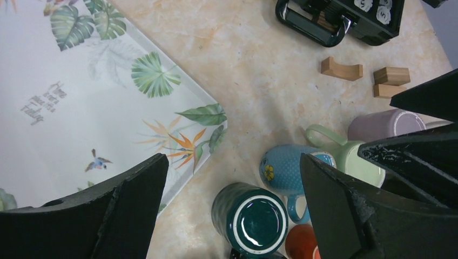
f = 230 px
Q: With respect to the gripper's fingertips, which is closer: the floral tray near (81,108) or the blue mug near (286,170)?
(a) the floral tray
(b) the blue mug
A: (b)
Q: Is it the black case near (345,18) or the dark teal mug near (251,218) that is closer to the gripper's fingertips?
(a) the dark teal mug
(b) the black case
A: (a)
